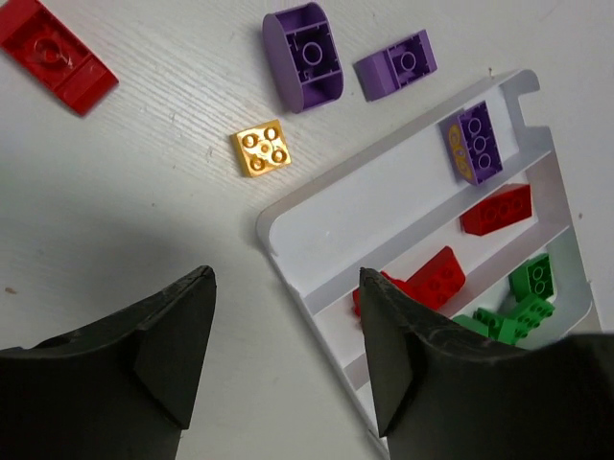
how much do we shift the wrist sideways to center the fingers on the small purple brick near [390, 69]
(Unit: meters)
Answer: 0.071 meters to the right
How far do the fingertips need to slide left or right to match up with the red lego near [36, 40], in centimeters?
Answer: 13.8 centimeters to the left
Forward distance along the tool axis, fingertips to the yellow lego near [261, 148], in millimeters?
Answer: 125 millimeters
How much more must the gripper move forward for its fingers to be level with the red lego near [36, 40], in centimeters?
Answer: 12.6 centimeters
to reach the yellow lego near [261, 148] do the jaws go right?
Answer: No
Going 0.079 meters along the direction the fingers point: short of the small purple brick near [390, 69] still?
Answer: Yes
